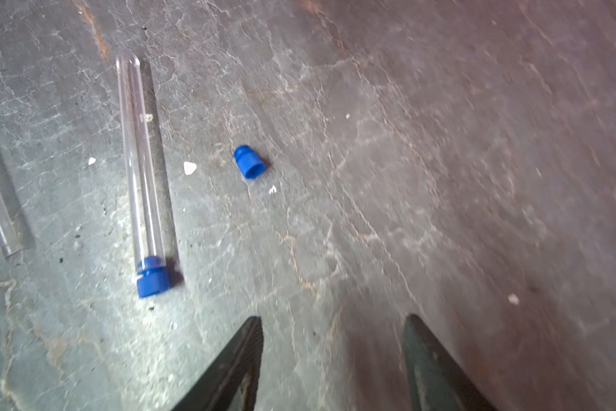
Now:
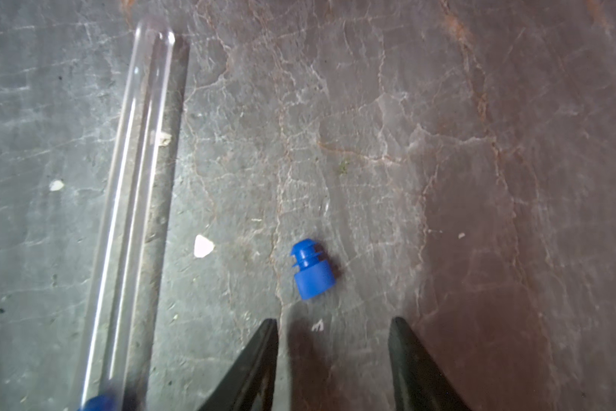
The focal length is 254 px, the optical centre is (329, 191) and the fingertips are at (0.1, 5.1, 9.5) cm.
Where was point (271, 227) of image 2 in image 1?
[228, 145]
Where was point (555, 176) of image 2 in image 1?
[397, 66]
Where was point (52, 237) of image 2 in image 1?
[97, 189]
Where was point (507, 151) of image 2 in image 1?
[363, 62]
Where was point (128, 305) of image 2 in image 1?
[154, 209]
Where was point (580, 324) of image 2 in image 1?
[437, 142]
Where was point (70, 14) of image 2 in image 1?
[72, 68]
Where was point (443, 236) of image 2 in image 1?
[336, 119]
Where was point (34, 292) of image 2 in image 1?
[95, 220]
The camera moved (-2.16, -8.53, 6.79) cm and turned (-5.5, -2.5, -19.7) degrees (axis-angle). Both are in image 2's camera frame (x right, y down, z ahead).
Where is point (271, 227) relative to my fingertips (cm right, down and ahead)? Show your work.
Match in image 1: (228, 145)
Lens distortion: small
Without the rotation = (228, 145) rotated by (5.5, 2.5, 19.7) degrees = (263, 90)
Shift in y = 90 - 227 = -137 px
Pixels from centre = 90 - 191 = -101 px
Depth = (focal length · move down - pixels from centre · move ahead) / shift = (254 · (-8.53) - (-101) · 6.79) / (-137) = (-2166.62 - (-685.79)) / (-137) = -1480.83 / (-137) = 10.8 cm
Right of the camera = (x - centre x) · depth / focal length = (271 - 329) · 10.8 / 254 = -2.5 cm
Down from the camera = (y - centre y) · depth / focal length = (227 - 191) · 10.8 / 254 = 1.5 cm
Offset = (right, down, depth) - fingertips = (-2.5, 1.5, 10.8) - (0.1, 5.1, 9.5) = (-2.6, -3.6, 1.3) cm
Between the fingers? no
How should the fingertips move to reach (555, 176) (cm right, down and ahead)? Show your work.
Match in image 1: (397, 66)
Lens distortion: small, but non-square pixels can throw off triangulation
Depth by eye ≈ 13.9 cm
Right of the camera = (x - centre x) · depth / focal length = (555 - 329) · 13.9 / 254 = 12.4 cm
Down from the camera = (y - centre y) · depth / focal length = (176 - 191) · 13.9 / 254 = -0.8 cm
Offset = (right, down, depth) - fingertips = (12.4, -0.8, 13.9) - (0.1, 5.1, 9.5) = (12.3, -5.9, 4.4) cm
Between the fingers? no
